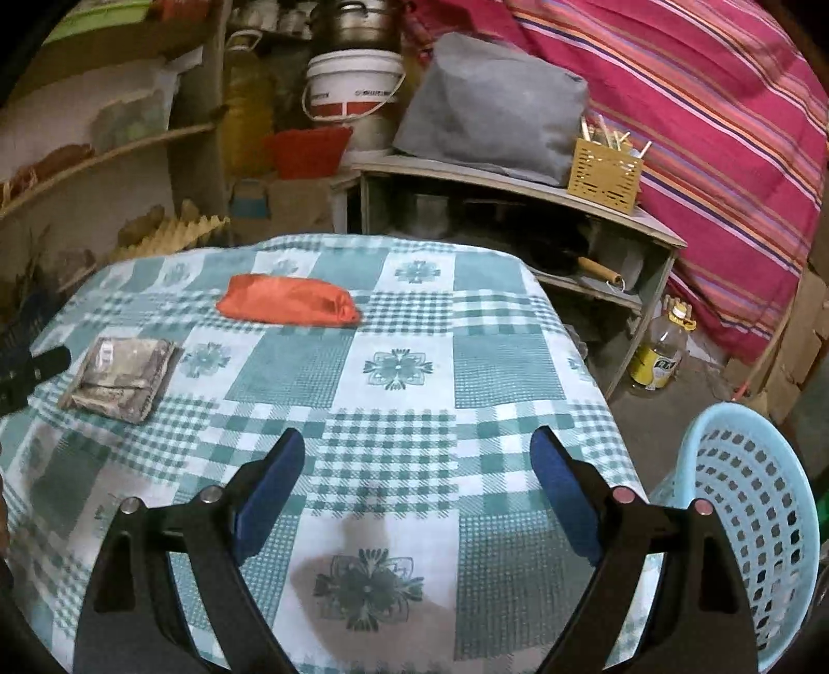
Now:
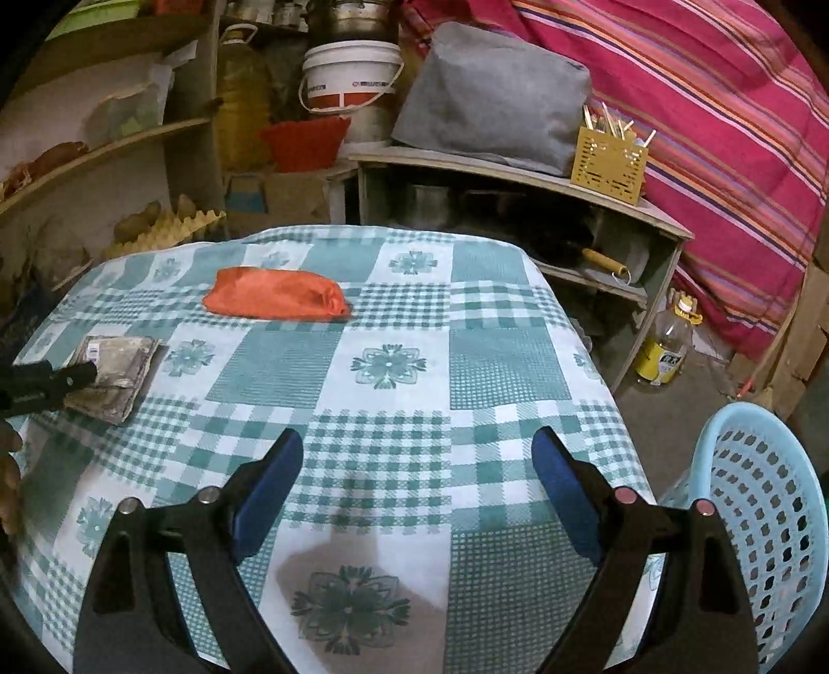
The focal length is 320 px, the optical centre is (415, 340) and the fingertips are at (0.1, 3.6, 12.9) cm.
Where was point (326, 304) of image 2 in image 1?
[338, 310]
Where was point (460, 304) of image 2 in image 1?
[463, 311]
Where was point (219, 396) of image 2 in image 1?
[238, 396]
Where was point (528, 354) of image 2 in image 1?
[526, 358]
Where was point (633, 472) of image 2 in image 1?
[623, 464]
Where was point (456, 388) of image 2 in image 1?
[460, 389]
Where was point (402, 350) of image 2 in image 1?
[410, 354]
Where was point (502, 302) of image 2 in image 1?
[501, 309]
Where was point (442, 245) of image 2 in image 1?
[444, 255]
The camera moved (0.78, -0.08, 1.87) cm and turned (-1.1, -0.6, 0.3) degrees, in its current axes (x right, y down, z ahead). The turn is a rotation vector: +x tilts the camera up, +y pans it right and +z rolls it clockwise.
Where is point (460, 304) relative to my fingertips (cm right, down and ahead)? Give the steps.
In image 1: (463, 311)
Lens distortion: small
With the camera's turn undone = (463, 311) rotated by (1.1, 0.6, -0.3) degrees = (466, 304)
Parallax in x = 466 - 460 = 6 px, too small to triangulate
Depth ≈ 27.1 cm
Right of the camera = (x - centre x) * depth / focal length = (460 - 415) * 27.1 / 320 = 3.8 cm
Down from the camera = (y - centre y) * depth / focal length = (304 - 340) * 27.1 / 320 = -3.0 cm
Offset = (right, down, depth) - fingertips = (3.8, -3.0, 27.1) - (0.1, 3.6, 12.9) = (3.7, -6.6, 14.2) cm
Would closing now pinch that exact spot? no
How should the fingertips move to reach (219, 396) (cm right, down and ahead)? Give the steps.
In image 1: (238, 396)
Lens distortion: too large to triangulate
Depth ≈ 18.1 cm
Right of the camera ≈ -13.0 cm
Down from the camera ≈ 3.7 cm
Offset = (right, down, depth) - fingertips = (-13.0, 3.7, 18.1) - (0.1, 3.6, 12.9) = (-13.1, 0.1, 5.2) cm
Would closing now pinch that exact spot? no
